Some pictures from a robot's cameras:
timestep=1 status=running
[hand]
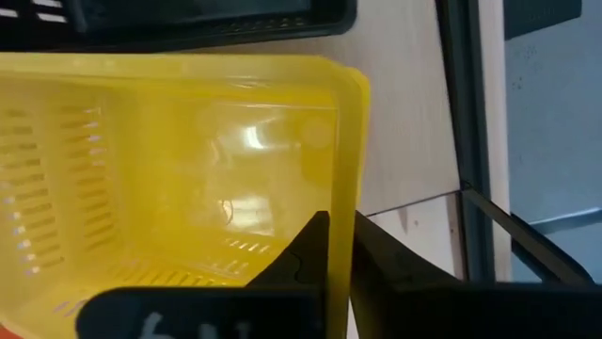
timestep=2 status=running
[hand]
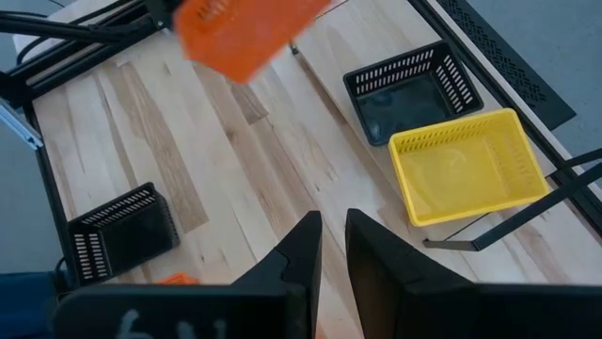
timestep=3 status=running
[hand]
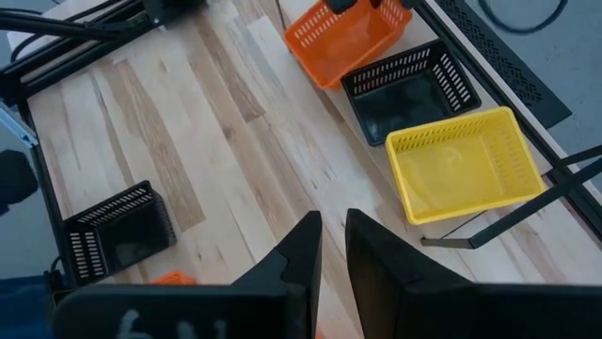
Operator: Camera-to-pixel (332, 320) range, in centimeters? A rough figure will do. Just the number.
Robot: 44
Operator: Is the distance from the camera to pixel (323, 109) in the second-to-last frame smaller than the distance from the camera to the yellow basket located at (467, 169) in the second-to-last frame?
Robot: No
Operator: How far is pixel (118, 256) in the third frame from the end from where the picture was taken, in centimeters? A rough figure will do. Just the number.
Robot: 16
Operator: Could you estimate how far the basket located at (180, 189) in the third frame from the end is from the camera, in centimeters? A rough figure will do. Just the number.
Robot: 17
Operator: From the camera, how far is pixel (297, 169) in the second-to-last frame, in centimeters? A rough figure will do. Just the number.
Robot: 50
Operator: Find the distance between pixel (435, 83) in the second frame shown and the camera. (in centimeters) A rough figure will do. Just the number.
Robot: 46
